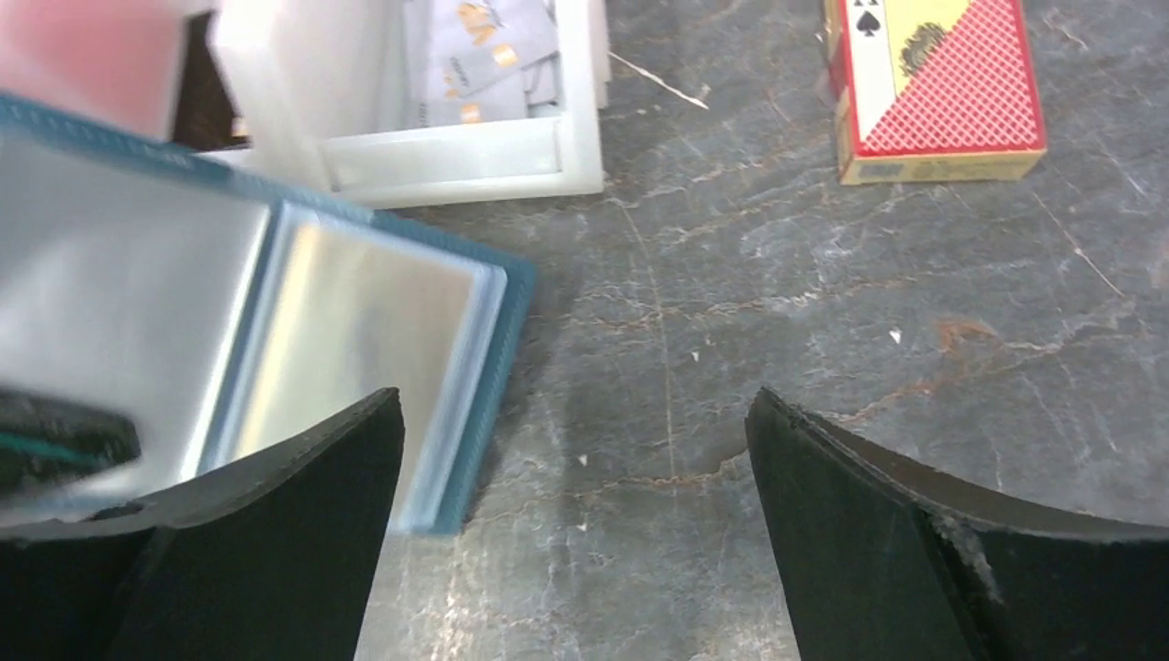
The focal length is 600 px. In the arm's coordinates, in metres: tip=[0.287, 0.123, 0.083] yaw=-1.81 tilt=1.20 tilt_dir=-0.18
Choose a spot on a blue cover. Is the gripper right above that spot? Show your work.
Blue cover: at (66, 131)
Where the gripper would land: (608, 439)
Offset right in the picture ~ -0.104 m
Offset up in the picture ~ 0.052 m
Picture right, in the arm's axes = (cos(yaw), sin(yaw)) = (cos(-1.81), sin(-1.81)) = (-0.237, -0.972)
Picture up, in the arm's axes = (-sin(yaw), cos(yaw)) = (0.972, -0.237)
Move = offset right * picture right + offset up * picture up = -0.104 * (-0.237, -0.972) + 0.052 * (0.972, -0.237) = (0.075, 0.089) m
New position = tip + move = (0.287, 0.123) + (0.075, 0.089) = (0.362, 0.212) m
Distance to move = sqrt(0.075**2 + 0.089**2) = 0.116 m
Lined up (within 0.02 m)? 0.116 >= 0.02, so no
